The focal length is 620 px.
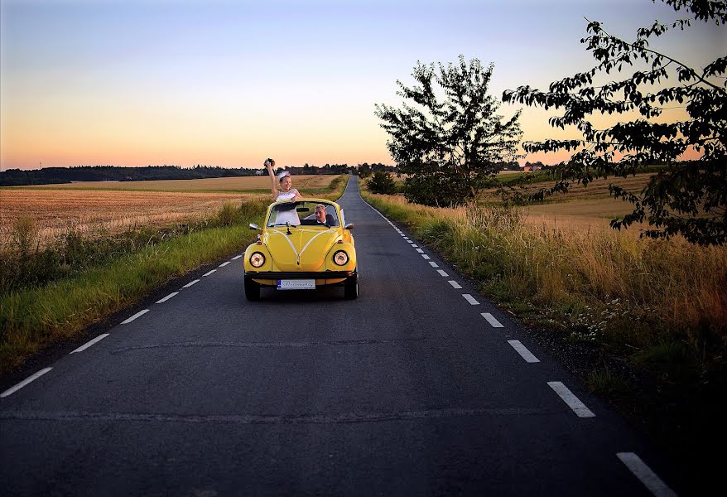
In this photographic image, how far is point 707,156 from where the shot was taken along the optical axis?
6074mm

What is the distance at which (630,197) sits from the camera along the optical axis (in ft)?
23.9

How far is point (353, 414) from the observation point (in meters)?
4.60

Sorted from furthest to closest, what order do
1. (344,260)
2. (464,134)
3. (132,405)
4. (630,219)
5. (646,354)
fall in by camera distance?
(464,134), (344,260), (630,219), (646,354), (132,405)

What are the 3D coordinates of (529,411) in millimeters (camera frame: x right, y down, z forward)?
(1237, 1212, 4656)

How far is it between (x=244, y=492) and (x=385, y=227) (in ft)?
83.4

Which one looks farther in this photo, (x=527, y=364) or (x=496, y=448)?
(x=527, y=364)

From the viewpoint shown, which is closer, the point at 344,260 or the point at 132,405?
the point at 132,405

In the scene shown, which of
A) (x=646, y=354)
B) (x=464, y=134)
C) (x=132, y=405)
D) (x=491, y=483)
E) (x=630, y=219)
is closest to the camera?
(x=491, y=483)

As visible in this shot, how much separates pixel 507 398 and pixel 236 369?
2493 millimetres

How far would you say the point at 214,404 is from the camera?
4836 mm

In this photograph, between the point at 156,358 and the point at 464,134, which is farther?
the point at 464,134

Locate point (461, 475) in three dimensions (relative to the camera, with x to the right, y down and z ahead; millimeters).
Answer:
(562, 1297, 3578)

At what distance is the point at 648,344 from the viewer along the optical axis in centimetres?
632

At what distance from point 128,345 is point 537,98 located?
5314 millimetres

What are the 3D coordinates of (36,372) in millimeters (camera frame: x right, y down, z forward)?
(-3065, 1158, 5848)

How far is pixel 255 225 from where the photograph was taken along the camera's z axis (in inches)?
390

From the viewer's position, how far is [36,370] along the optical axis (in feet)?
19.4

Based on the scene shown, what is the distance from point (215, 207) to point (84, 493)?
4309 centimetres

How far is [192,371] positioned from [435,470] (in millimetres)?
2951

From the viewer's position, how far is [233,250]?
18234 mm

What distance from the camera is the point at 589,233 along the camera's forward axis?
14.0 meters

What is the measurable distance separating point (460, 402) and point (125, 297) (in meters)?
6.71
